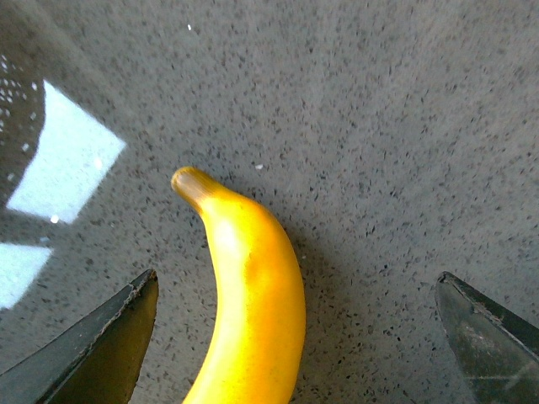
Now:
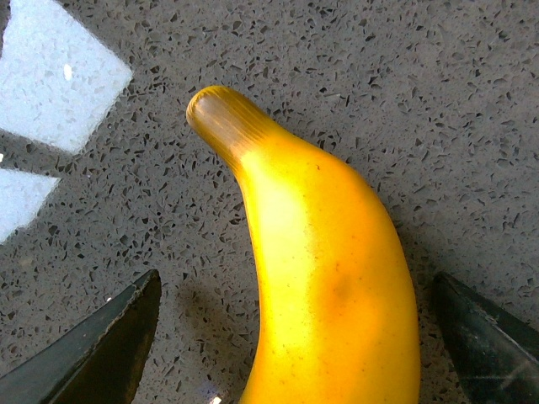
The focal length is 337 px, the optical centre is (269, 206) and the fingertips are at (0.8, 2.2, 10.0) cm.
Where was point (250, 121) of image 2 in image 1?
[206, 185]
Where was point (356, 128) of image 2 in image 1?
[274, 184]
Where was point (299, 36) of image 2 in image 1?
[237, 133]
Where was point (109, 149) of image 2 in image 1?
[125, 208]
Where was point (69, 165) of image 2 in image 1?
[99, 220]
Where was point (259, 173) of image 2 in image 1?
[211, 213]
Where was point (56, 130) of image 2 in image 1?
[90, 199]
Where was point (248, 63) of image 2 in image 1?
[208, 150]
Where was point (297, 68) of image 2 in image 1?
[237, 151]
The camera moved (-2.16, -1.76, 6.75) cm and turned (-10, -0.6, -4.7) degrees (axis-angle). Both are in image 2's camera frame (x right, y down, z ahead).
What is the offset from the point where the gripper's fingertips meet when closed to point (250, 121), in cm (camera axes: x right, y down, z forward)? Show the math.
In image 1: (206, 185)
Lens distortion: small
Corrected for the turn = (206, 185) rotated by (10, 0.6, 4.7) degrees = (212, 120)
Disparity in x = 212 - 250 = -38 px
Pixels from centre = 212 - 269 = -57 px
Depth = (focal length * move right - pixels from centre * move ahead) / disparity = (337 * (-2.16) - (-57) * 6.75) / (-38) = (-727.92 - (-384.75)) / (-38) = -343.17 / (-38) = 9.0 cm
Right of the camera = (x - centre x) * depth / focal length = (250 - 269) * 9.0 / 337 = -0.5 cm
Down from the camera = (y - centre y) * depth / focal length = (121 - 206) * 9.0 / 337 = -2.3 cm
Offset = (right, down, depth) - fingertips = (-0.5, -2.3, 9.0) - (0.8, 2.2, 10.0) = (-1.3, -4.5, -1.0) cm
Would closing now pinch that exact spot? no
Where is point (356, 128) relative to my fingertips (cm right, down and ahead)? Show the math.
In image 1: (274, 184)
Lens distortion: small
Corrected for the turn = (274, 184) rotated by (10, 0.6, 4.7) degrees = (282, 124)
Disparity in x = 282 - 356 = -74 px
Pixels from centre = 282 - 269 = 13 px
Depth = (focal length * move right - pixels from centre * move ahead) / disparity = (337 * (-2.16) - 13 * 6.75) / (-74) = (-727.92 - 87.75) / (-74) = -815.67 / (-74) = 11.0 cm
Right of the camera = (x - centre x) * depth / focal length = (356 - 269) * 11.0 / 337 = 2.8 cm
Down from the camera = (y - centre y) * depth / focal length = (128 - 206) * 11.0 / 337 = -2.5 cm
Offset = (right, down, depth) - fingertips = (2.8, -2.5, 11.0) - (0.8, 2.2, 10.0) = (2.0, -4.7, 1.0) cm
Would closing now pinch that exact spot? no
